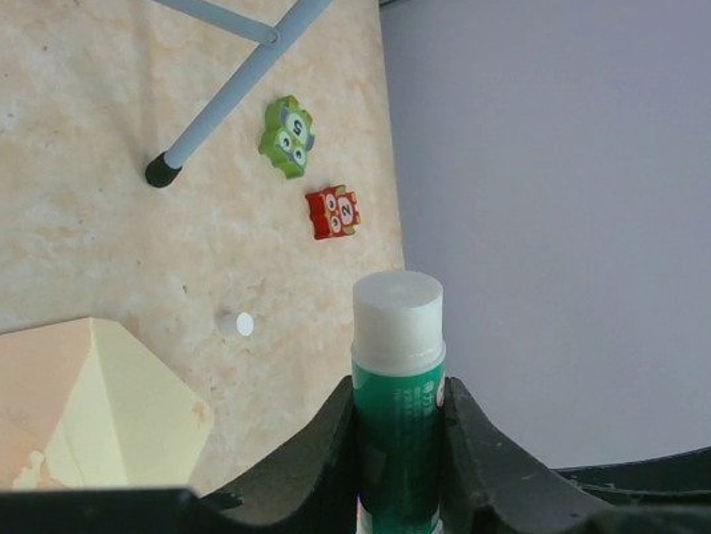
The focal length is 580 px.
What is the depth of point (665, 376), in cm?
69.5
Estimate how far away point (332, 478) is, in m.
0.089
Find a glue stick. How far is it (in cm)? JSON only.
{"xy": [398, 296], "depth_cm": 11.0}
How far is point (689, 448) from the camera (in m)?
0.685
